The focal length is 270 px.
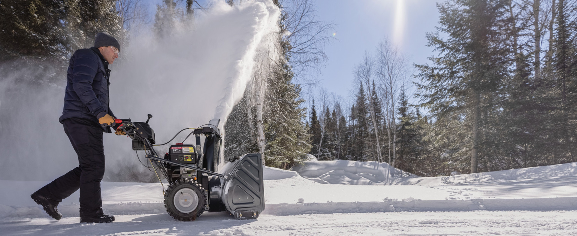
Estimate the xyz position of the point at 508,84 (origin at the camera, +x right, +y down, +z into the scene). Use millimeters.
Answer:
(9433, -1439, 11406)

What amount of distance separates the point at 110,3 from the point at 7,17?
12.4 ft

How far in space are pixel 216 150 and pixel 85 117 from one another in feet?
4.12

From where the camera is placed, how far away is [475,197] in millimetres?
3361

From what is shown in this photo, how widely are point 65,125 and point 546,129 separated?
47.6ft

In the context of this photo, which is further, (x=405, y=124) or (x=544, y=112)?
(x=405, y=124)

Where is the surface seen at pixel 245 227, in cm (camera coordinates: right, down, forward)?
(-37, 95, 231)

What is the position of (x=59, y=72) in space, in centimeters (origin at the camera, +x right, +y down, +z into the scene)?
(-778, -156, 901)

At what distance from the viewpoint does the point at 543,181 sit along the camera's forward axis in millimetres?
5156

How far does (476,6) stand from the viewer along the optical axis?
41.0 ft

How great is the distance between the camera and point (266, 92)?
10648 mm

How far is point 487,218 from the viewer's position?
103 inches

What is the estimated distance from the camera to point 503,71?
11.6 metres

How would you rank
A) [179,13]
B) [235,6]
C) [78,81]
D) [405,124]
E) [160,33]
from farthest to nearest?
[405,124] → [179,13] → [160,33] → [235,6] → [78,81]

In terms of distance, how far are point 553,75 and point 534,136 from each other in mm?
2916

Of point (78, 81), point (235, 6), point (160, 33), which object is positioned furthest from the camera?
point (160, 33)

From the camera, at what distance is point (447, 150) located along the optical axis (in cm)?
1633

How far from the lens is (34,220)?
2646 millimetres

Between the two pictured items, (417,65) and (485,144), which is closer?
(485,144)

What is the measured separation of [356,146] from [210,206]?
1188 inches

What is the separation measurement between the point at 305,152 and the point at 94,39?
1231 cm

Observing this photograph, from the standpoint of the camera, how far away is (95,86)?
8.25 ft

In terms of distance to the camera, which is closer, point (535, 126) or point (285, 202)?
point (285, 202)
